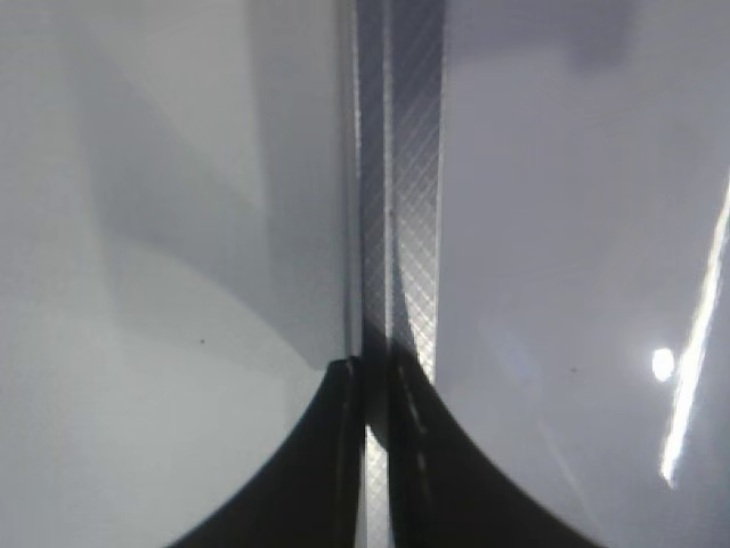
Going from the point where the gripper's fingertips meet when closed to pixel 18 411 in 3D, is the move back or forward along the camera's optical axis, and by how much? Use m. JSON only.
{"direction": "forward", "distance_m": 0.026}

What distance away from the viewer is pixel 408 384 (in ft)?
0.340

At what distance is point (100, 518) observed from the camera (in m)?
0.160

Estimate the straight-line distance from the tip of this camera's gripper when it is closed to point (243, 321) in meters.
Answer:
0.045

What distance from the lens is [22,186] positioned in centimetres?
12.6

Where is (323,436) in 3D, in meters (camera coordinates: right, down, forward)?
(-0.006, 0.028, 0.086)

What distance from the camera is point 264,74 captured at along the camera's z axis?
0.397 ft

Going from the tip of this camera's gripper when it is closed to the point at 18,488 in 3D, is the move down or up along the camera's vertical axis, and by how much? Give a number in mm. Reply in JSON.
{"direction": "down", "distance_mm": 28}

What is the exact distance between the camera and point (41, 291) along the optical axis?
5.33 inches

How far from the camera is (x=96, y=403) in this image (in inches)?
5.82

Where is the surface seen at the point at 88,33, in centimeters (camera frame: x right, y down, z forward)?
(-5.7, -4.5, 11.6)

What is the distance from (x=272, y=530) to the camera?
0.206 ft

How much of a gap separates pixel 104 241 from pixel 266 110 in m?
0.048

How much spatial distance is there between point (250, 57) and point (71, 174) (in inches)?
1.88

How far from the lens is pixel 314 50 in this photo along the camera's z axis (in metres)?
0.121

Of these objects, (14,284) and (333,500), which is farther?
(14,284)

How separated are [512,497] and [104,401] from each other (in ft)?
0.379

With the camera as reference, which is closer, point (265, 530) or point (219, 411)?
point (265, 530)

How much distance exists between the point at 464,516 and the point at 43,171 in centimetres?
11.2

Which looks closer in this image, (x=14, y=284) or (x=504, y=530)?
(x=504, y=530)

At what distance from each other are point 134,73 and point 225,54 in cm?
2.0

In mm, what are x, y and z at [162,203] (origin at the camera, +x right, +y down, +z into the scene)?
(-47, -12, 131)

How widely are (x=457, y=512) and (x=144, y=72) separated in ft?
0.344

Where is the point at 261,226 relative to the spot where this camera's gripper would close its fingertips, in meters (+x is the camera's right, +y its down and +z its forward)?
(-0.027, -0.042, 0.014)

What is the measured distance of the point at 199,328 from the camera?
0.470 feet
